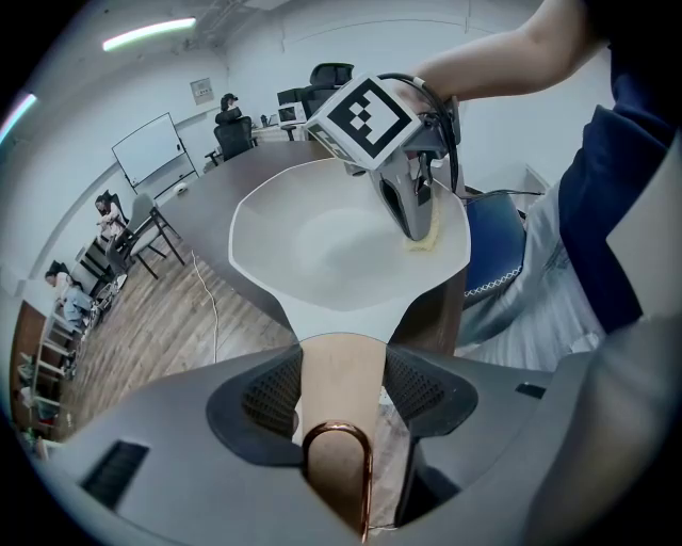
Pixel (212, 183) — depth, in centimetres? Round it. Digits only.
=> 53
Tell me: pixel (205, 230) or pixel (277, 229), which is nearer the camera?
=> pixel (277, 229)
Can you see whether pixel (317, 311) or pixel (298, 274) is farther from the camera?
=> pixel (298, 274)
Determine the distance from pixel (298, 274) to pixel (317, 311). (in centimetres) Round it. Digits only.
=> 13
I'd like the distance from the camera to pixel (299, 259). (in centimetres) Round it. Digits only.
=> 25
